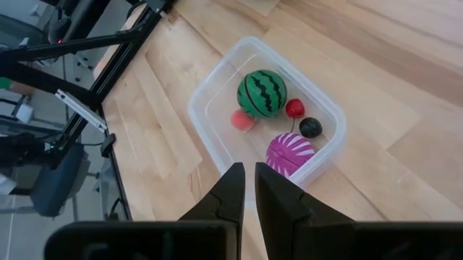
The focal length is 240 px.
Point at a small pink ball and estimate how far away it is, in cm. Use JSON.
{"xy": [243, 122], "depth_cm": 31.9}
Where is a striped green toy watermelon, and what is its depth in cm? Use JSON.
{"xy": [261, 94], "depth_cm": 27.2}
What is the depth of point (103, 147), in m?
0.573
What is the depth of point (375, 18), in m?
0.280
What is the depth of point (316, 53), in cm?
31.3
